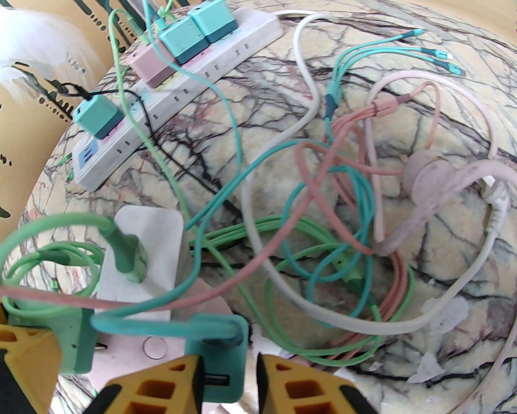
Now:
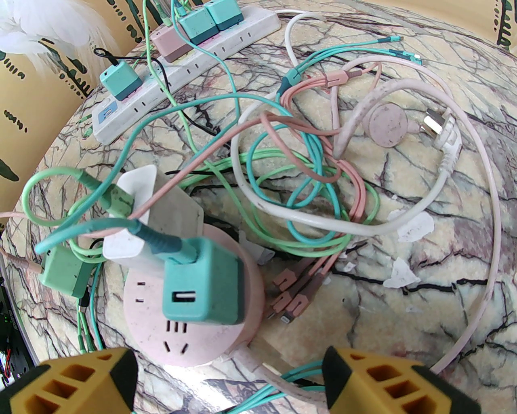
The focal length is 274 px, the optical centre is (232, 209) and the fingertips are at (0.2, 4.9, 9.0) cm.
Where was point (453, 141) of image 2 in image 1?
[504, 197]
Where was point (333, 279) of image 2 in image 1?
[357, 379]
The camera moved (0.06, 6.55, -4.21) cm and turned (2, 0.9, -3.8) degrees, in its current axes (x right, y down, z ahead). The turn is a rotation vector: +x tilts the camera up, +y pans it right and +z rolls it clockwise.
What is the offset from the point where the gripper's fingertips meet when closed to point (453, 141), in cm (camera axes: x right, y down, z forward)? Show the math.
In image 1: (504, 197)
Lens distortion: too large to triangulate
Depth by eye ~ 14.4 cm
Right of the camera ~ 16.7 cm
Down from the camera ~ -5.1 cm
From the fingertips = (right, down, depth) - fingertips = (16.7, -5.1, 14.4) - (0.2, 4.9, 9.0) = (16.5, -10.0, 5.4) cm
Between the fingers? no
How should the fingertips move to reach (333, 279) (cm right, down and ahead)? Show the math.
In image 1: (357, 379)
Lens distortion: too large to triangulate
Depth by eye ~ 16.3 cm
Right of the camera ~ 6.5 cm
Down from the camera ~ 4.5 cm
From the fingertips = (right, down, depth) - fingertips = (6.5, 4.5, 16.3) - (0.2, 4.9, 9.0) = (6.3, -0.4, 7.3) cm
Between the fingers? no
